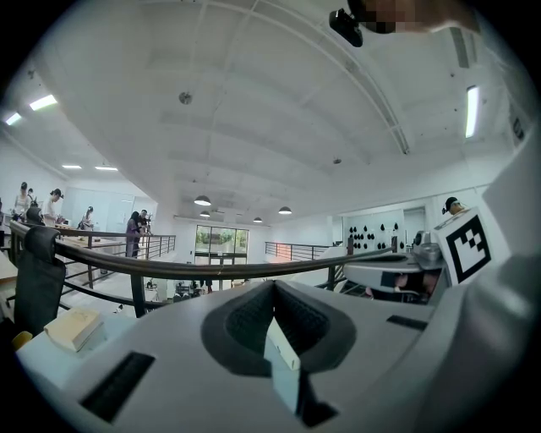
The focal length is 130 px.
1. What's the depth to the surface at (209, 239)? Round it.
approx. 6.6 metres
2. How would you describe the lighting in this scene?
Bright, with some slight haze
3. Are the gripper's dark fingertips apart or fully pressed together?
They look nearly closed, with the tips meeting at the far end and a gap between them nearer the camera.
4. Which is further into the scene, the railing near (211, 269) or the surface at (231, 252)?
the surface at (231, 252)
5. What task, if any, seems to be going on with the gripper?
Unclear; possibly handling a thin, pale object
